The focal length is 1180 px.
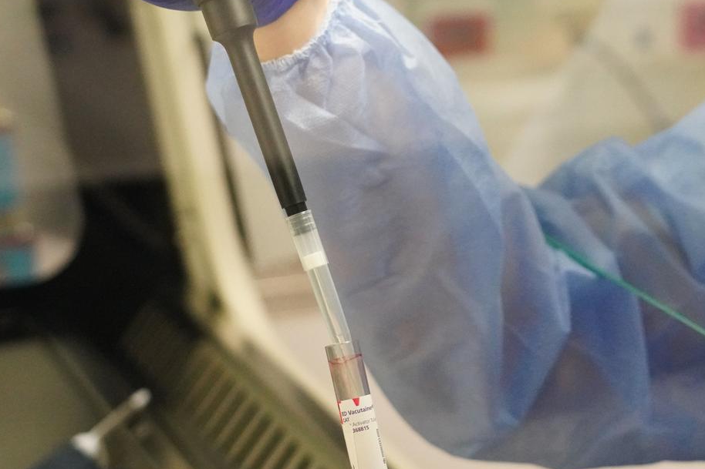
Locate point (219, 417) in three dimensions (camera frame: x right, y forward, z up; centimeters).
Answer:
(-13, 119, -18)

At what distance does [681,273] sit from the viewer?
852 millimetres

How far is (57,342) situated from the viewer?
141 cm

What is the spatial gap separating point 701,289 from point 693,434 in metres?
0.19

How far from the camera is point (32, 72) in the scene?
148cm

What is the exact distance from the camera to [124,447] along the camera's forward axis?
3.81ft

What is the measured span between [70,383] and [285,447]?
32 cm

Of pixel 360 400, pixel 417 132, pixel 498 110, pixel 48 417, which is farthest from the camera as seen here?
pixel 48 417

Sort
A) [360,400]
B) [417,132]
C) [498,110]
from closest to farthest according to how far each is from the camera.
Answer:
[360,400]
[417,132]
[498,110]

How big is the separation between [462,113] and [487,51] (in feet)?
1.90

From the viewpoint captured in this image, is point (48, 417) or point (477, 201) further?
point (48, 417)

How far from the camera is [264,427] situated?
1139 mm

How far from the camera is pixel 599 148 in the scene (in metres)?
0.92

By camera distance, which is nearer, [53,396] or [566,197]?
[566,197]

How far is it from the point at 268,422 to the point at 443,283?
1.16ft

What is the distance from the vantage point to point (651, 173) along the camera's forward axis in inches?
35.0

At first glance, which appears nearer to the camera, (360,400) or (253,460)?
(360,400)

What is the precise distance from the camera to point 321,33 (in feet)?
2.56

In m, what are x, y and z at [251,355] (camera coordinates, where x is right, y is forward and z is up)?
(-0.10, 1.27, -0.13)

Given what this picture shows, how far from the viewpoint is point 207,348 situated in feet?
4.32

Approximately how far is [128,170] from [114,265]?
0.39ft

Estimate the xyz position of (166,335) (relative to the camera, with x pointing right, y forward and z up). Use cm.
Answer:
(-21, 138, -11)

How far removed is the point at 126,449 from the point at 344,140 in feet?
1.64
